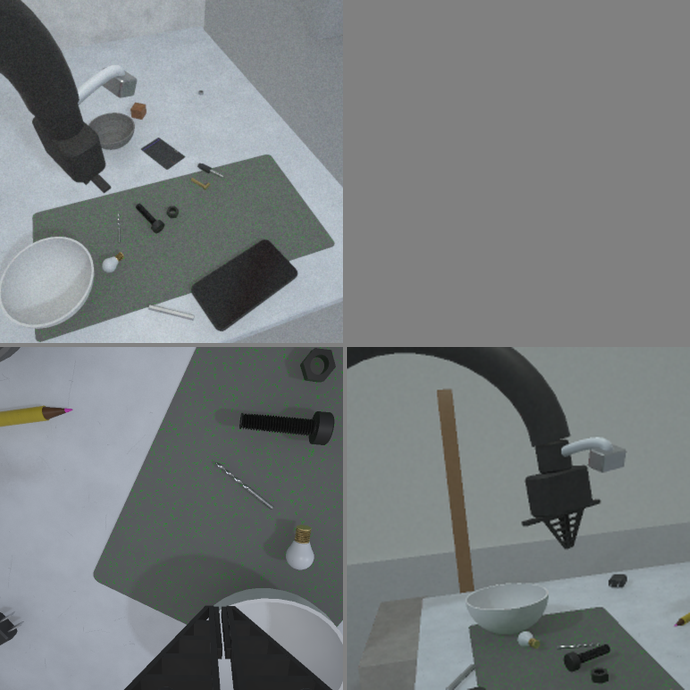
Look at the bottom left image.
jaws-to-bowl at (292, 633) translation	right: 7.8 cm, down: 12.1 cm, forward: 11.9 cm
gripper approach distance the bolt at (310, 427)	11.7 cm
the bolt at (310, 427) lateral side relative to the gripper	right
